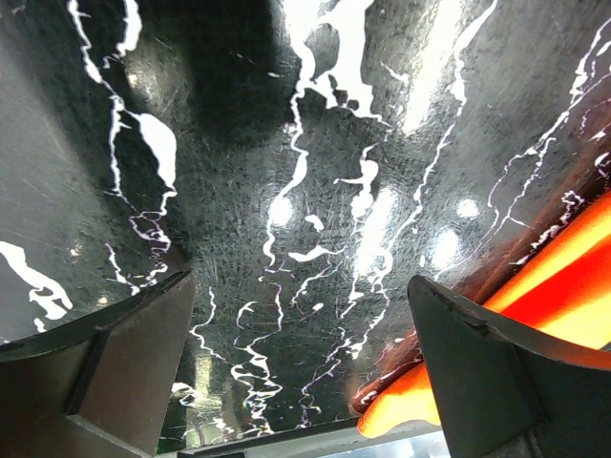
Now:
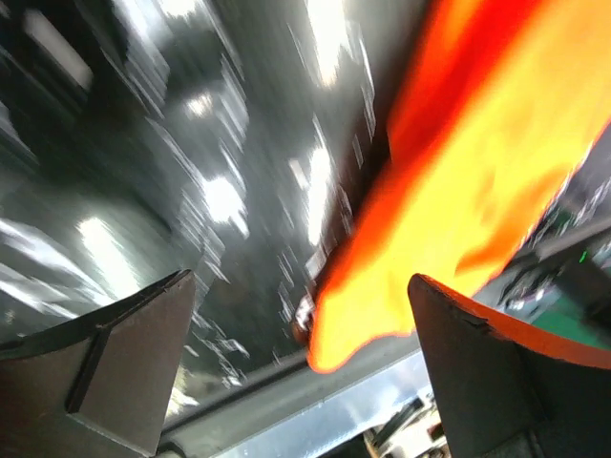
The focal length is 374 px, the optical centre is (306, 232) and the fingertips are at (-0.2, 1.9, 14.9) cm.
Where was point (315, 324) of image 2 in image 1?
[373, 405]
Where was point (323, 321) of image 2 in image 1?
[379, 403]
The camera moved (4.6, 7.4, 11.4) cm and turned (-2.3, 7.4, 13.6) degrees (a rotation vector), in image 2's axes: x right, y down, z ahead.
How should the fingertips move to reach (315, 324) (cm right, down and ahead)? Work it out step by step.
Same point in image 1: (373, 405)
Lens distortion: small
Without the rotation = (373, 405) rotated by (2.3, -7.4, -13.6) degrees = (359, 370)
Disparity in y = 370 − 324 = 46 px
Pixels from centre = 370 − 232 = 138 px
Depth = (focal length × move down − pixels from centre × move ahead) ÷ disparity = (374 × 7.4 − 138 × 11.4) ÷ 46 = (2767.6 − 1573.2) ÷ 46 = 1194.4 ÷ 46 = 26.0 cm
Right of the camera = (x − centre x) × depth ÷ focal length = (315 − 306) × 26.0 ÷ 374 = 0.6 cm
Down from the camera = (y − centre y) × depth ÷ focal length = (324 − 232) × 26.0 ÷ 374 = 6.4 cm
From the fingertips = (right, down, depth) − fingertips = (0.6, 6.4, 26.0) − (-0.2, 1.9, 14.9) = (0.8, 4.5, 11.1) cm
Between the fingers? no
